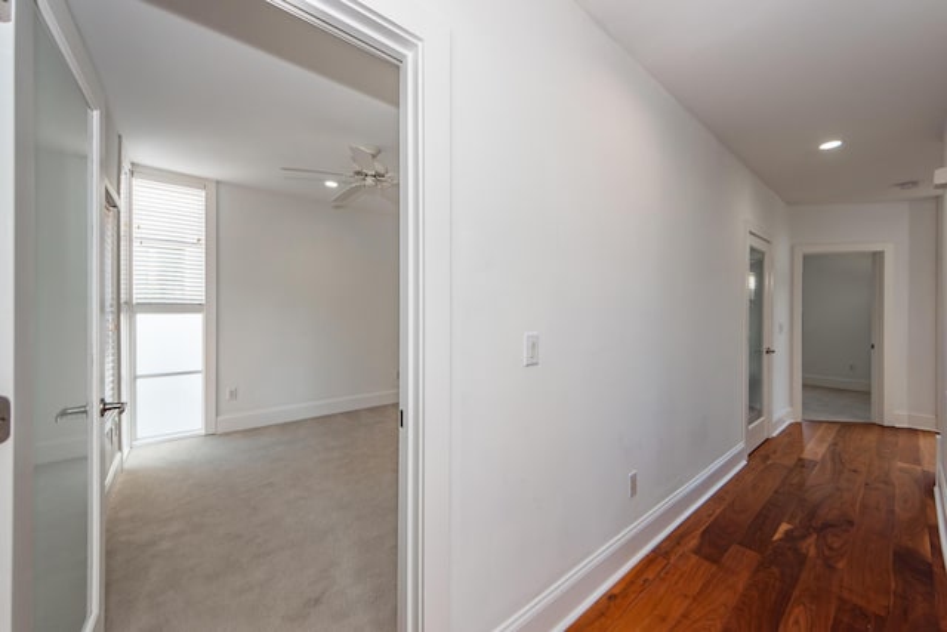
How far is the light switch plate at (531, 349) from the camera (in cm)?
152.4
